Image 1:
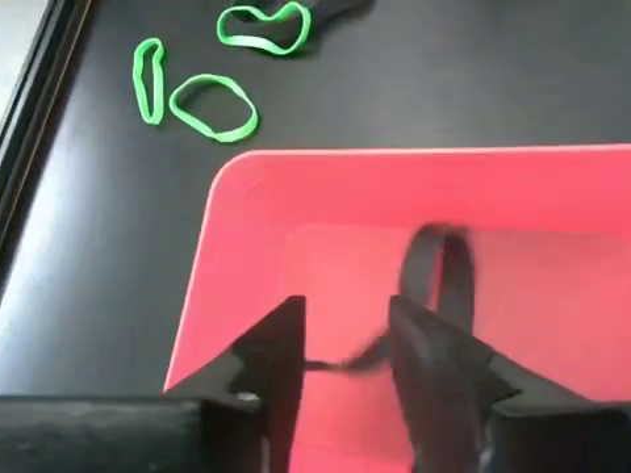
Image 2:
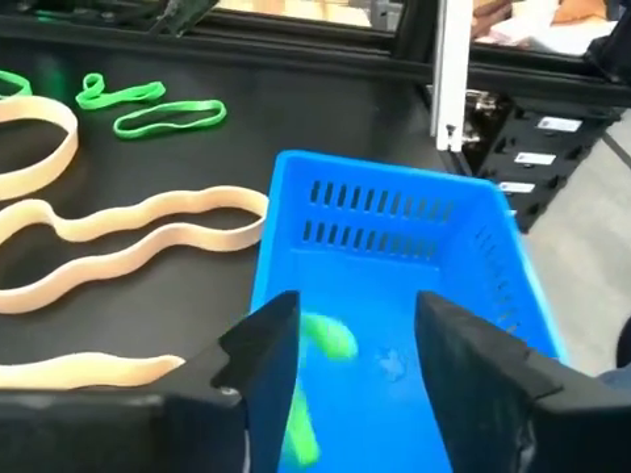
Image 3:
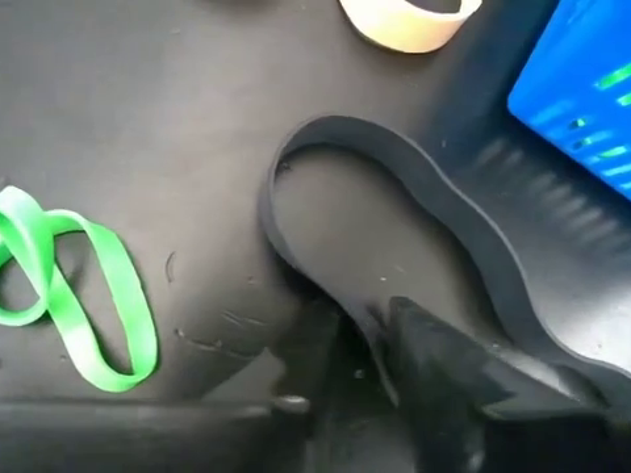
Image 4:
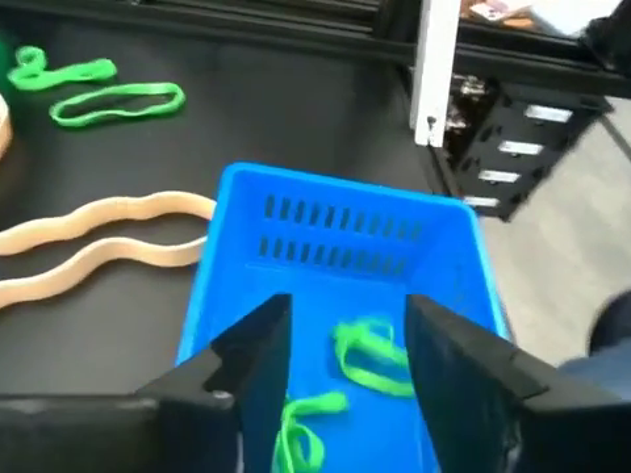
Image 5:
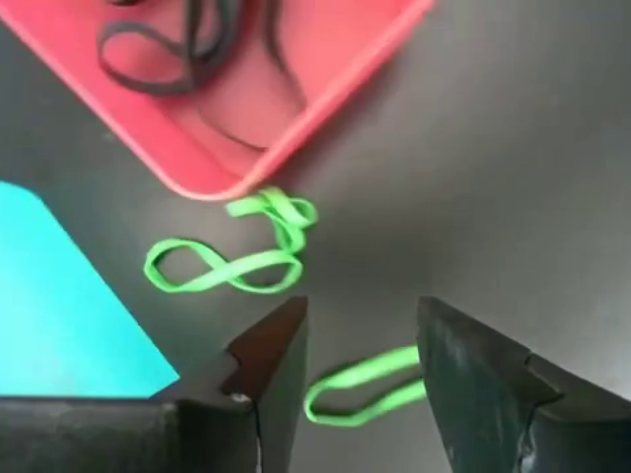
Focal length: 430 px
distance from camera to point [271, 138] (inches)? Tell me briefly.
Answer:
Maybe 8.0 inches.
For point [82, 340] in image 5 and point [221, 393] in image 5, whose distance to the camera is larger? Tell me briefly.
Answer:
The more distant is point [82, 340] in image 5.
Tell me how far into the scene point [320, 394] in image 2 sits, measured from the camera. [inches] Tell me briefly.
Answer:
That's 7.2 inches.
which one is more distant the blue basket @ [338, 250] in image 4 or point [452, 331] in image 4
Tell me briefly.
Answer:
My answer is the blue basket @ [338, 250] in image 4.
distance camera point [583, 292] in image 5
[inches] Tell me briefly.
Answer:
Roughly 8.2 inches from the viewpoint.
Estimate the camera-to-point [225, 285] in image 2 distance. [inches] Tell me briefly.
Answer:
Roughly 8.5 inches from the viewpoint.
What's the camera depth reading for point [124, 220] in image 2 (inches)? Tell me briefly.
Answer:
About 8.8 inches from the camera.
